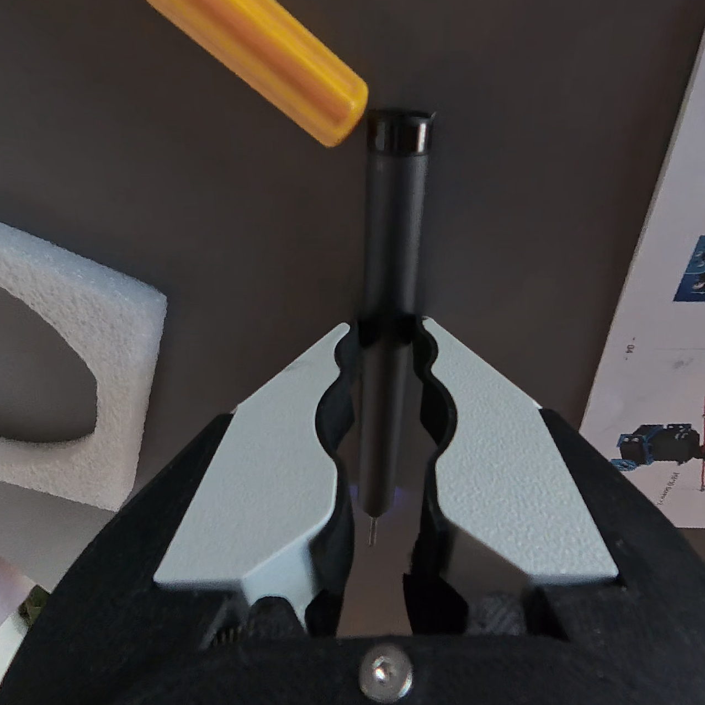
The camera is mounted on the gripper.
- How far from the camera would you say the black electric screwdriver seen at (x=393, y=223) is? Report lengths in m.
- 0.122 meters
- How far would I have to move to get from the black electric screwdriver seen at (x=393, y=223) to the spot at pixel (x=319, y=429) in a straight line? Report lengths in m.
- 0.061 meters
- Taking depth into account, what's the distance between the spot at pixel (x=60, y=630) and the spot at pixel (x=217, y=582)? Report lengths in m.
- 0.019 meters
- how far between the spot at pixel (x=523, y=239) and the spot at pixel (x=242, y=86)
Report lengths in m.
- 0.088 meters
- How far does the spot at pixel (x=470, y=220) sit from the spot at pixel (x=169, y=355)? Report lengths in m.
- 0.119 meters
